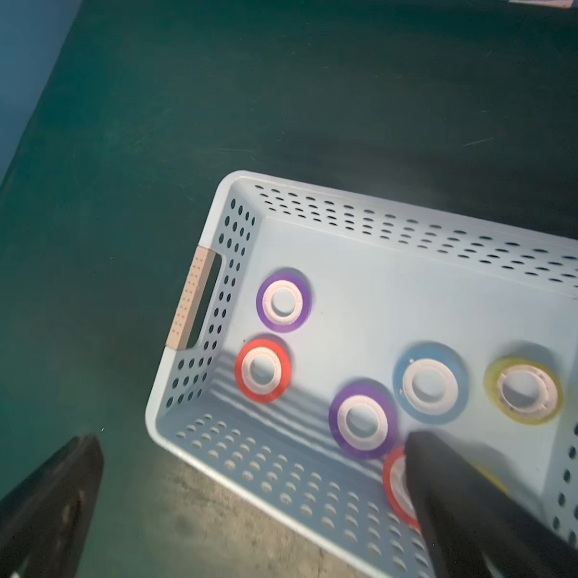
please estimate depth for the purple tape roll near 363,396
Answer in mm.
278 millimetres
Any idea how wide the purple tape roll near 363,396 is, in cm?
5.5 centimetres
